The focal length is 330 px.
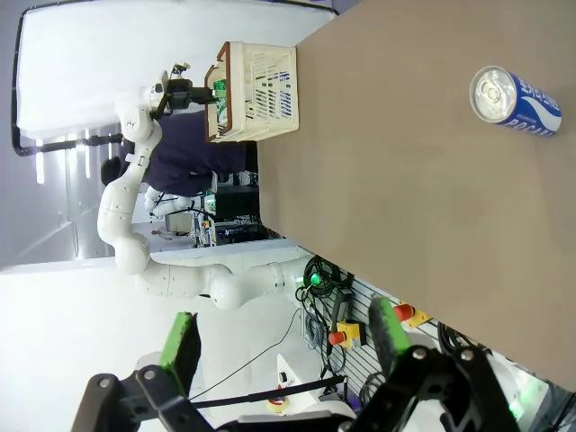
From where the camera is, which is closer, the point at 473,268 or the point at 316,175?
the point at 473,268

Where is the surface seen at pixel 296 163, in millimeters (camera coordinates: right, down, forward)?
(28, -174, 943)

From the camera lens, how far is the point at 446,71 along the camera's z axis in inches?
16.20

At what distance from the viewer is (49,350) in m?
1.650

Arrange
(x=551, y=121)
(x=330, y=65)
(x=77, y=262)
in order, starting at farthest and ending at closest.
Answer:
(x=77, y=262) > (x=330, y=65) > (x=551, y=121)

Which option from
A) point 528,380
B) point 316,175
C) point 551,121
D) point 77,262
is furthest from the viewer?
point 77,262

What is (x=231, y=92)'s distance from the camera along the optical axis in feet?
2.618

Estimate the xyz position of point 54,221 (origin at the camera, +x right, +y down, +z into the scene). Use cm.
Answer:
(-253.0, -0.8, 289.9)

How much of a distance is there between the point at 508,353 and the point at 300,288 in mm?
797

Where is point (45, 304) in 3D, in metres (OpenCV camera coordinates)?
(-1.557, 0.529, 1.635)

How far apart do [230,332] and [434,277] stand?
6.138 ft

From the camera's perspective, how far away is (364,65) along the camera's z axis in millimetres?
591

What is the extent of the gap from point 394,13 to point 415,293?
512 mm

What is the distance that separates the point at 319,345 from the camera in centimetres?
116.0

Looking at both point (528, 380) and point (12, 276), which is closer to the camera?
point (528, 380)

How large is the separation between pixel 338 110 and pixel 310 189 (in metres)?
0.248

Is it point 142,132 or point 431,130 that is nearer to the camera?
point 431,130

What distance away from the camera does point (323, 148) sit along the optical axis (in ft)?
2.571

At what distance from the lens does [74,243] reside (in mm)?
3471

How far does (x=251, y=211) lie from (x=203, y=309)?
1457 millimetres

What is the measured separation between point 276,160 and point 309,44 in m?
0.410

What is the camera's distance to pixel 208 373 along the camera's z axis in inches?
82.94

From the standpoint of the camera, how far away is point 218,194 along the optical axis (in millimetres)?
3075
